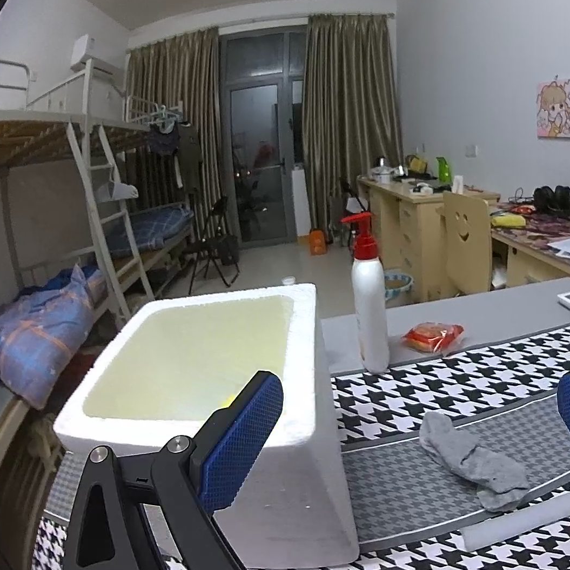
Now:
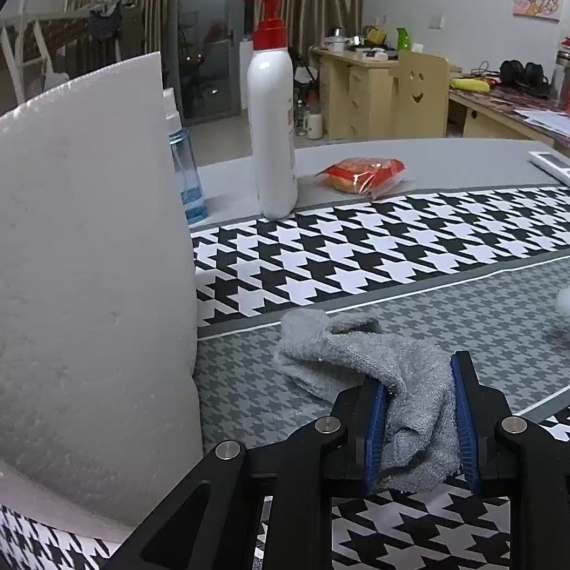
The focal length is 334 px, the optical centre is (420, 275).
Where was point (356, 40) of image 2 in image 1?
[400, 170]
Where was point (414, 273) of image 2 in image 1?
[475, 409]
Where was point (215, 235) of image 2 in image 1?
[334, 383]
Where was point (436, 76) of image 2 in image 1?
[478, 217]
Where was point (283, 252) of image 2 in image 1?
[387, 398]
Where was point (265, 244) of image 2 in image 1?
[372, 392]
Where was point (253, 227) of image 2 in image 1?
[361, 379]
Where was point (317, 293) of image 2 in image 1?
[414, 424]
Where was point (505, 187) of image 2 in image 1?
[538, 333]
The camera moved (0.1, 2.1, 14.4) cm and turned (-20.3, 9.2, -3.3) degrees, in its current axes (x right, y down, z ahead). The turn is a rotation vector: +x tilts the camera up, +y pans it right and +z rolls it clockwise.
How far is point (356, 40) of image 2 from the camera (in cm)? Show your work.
In image 1: (400, 170)
Lens distortion: too large to triangulate
Estimated depth ≈ 222.4 cm
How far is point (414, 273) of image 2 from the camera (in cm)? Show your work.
In image 1: (475, 409)
Lens distortion: too large to triangulate
Estimated depth ≈ 24.2 cm
